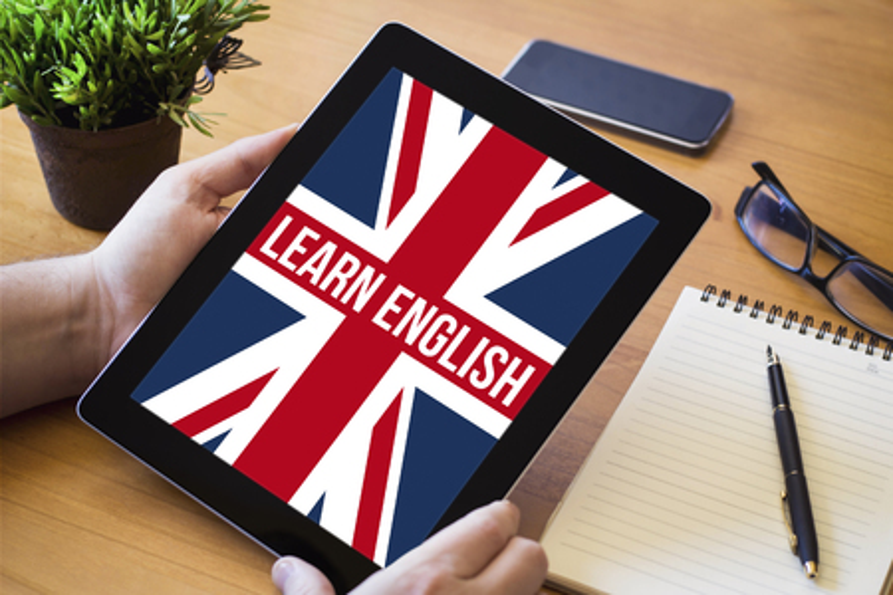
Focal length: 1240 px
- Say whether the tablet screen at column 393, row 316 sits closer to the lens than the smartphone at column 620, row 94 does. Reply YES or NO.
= YES
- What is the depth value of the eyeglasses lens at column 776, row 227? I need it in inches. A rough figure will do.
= 28
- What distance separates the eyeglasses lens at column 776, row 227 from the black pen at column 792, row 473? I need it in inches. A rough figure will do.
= 7
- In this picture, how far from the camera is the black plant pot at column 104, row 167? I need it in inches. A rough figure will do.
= 26
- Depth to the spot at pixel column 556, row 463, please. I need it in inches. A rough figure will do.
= 24
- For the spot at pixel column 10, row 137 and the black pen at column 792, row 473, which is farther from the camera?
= spot at pixel column 10, row 137
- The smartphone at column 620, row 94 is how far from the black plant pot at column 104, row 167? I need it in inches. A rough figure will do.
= 13
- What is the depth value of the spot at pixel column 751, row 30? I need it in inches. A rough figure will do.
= 34
